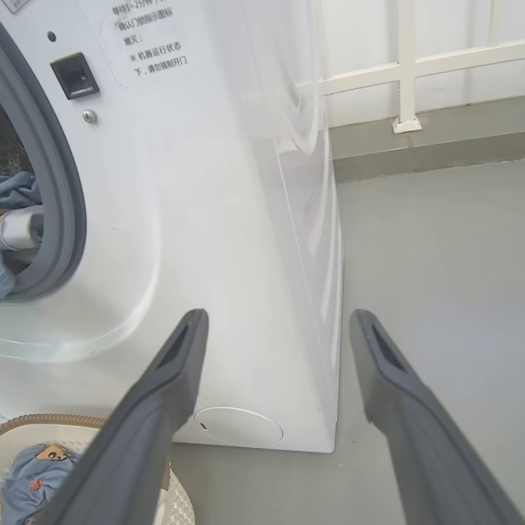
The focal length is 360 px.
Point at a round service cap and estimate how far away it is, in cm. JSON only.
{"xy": [239, 427], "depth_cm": 40.8}
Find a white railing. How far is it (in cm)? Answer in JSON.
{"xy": [406, 66], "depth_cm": 82.8}
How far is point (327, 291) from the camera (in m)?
0.441
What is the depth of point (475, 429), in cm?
42.3
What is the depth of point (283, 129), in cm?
25.4
